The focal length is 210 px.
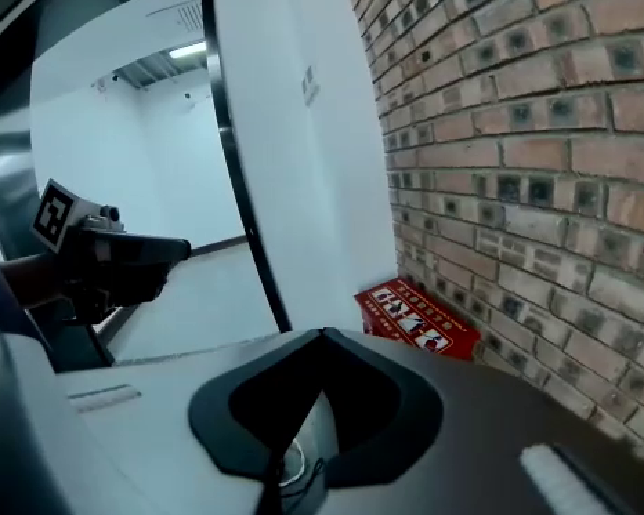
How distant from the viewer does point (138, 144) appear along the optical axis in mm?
2578

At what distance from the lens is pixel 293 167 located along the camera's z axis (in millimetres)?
762

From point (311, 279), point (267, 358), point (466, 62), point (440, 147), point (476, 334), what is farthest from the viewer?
point (311, 279)

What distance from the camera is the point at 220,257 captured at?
3.35 meters

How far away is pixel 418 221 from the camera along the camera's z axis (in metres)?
0.60

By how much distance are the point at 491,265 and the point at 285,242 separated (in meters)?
0.72

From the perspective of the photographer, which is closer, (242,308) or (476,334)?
(476,334)

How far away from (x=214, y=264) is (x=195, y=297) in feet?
3.23

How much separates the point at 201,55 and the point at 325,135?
3.87 m

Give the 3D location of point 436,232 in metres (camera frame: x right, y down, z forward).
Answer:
(0.314, -0.063, 0.531)

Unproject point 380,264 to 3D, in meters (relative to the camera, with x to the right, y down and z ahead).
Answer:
(0.231, 0.030, 0.811)

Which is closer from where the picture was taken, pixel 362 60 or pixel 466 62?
pixel 466 62

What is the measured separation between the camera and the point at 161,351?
146.0cm

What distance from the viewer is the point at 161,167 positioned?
118.60 inches

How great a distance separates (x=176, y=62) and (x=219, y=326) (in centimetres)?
410.0

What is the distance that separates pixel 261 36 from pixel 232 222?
134.78 inches

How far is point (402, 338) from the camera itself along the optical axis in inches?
20.39

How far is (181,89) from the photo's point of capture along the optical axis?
2.60m

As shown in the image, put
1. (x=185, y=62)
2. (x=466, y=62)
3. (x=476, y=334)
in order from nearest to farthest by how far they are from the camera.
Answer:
(x=466, y=62), (x=476, y=334), (x=185, y=62)

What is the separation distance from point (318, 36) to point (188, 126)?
3.70 meters

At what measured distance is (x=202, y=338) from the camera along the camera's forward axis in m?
1.57

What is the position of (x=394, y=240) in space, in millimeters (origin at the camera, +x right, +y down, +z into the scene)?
(279, -60, 778)

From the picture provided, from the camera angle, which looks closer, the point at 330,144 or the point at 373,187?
the point at 330,144
